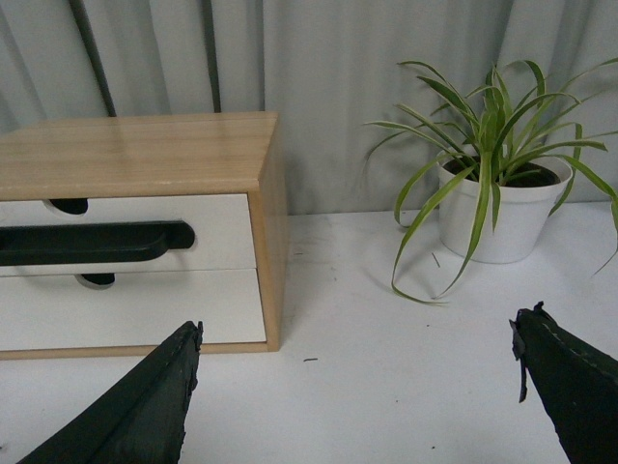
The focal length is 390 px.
<question>What's the range from the camera to the spot at pixel column 539, row 127?
1) 1275 mm 2) 854 mm 3) 572 mm 4) 383 mm</question>
<answer>3</answer>
<question>For the log: distance between the spot at pixel column 139, row 18 and the spot at pixel column 539, row 127?
1) 1495 mm 2) 584 mm 3) 935 mm</question>
<answer>2</answer>
<question>From the camera's viewpoint, is the handle located at column 92, row 243 closer in than the spot at pixel column 476, row 178?
1) No 2) Yes</question>
<answer>2</answer>
<question>Which is farther from the spot the photo was taken from, the spot at pixel column 139, row 18 or the spot at pixel column 209, row 234?
1) the spot at pixel column 139, row 18 2) the spot at pixel column 209, row 234</question>
<answer>1</answer>
